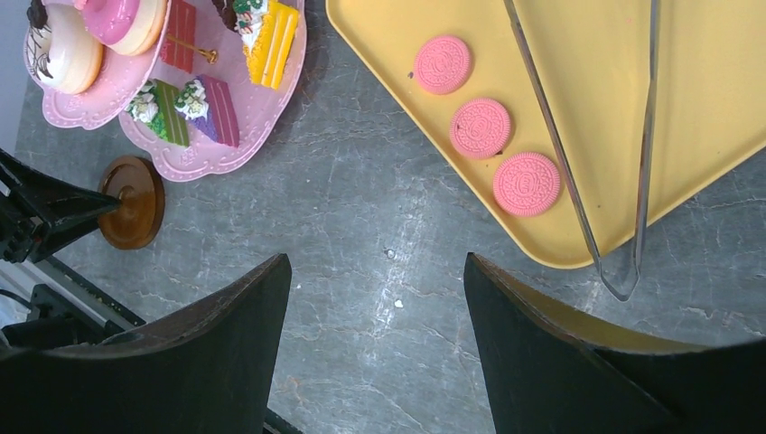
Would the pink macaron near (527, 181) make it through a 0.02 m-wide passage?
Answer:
No.
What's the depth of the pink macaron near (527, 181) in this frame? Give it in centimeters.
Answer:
Approximately 26.7 cm.
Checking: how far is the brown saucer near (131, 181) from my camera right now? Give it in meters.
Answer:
The brown saucer near (131, 181) sits about 0.445 m away.
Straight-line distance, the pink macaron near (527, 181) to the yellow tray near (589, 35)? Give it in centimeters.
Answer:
Approximately 10.5 cm.
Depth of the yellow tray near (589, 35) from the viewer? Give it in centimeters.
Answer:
The camera is 25.9 cm from the yellow tray near (589, 35).
